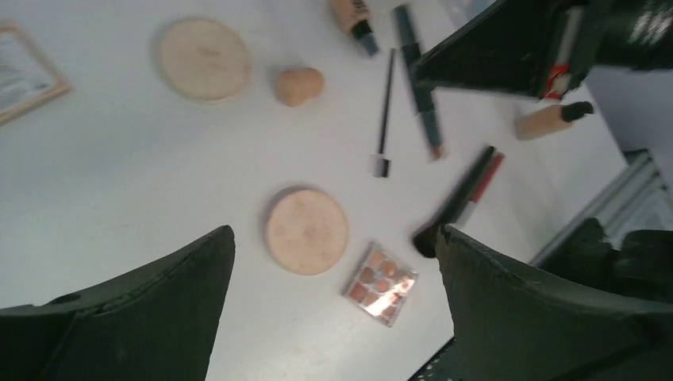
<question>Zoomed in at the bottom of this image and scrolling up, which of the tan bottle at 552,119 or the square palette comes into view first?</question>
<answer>the square palette</answer>
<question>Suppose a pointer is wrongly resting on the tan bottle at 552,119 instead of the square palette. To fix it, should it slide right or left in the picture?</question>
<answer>left</answer>
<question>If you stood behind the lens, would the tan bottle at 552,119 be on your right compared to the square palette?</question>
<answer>yes</answer>
